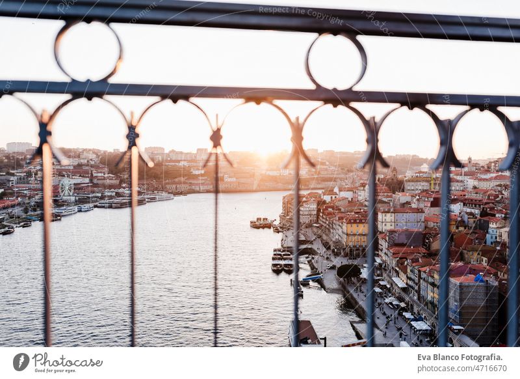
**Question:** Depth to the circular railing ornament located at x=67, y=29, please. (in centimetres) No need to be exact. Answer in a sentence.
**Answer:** From the lens, the circular railing ornament located at x=67, y=29 is about 92 centimetres away.

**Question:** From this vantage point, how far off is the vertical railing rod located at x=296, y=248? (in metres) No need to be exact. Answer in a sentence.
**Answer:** Along the camera's viewing axis, the vertical railing rod located at x=296, y=248 is 1.02 metres out.

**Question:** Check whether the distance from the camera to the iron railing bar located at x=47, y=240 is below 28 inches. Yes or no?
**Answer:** no

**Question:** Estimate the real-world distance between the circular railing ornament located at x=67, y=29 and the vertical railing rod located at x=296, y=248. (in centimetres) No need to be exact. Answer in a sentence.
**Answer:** As the crow flies, the circular railing ornament located at x=67, y=29 to the vertical railing rod located at x=296, y=248 is 49 centimetres.

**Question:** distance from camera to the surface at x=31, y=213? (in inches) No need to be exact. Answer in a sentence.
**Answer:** Relative to the camera, the surface at x=31, y=213 sits at a depth of 49 inches.

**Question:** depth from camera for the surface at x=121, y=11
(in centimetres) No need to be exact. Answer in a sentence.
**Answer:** The surface at x=121, y=11 appears at a camera distance of 92 centimetres.

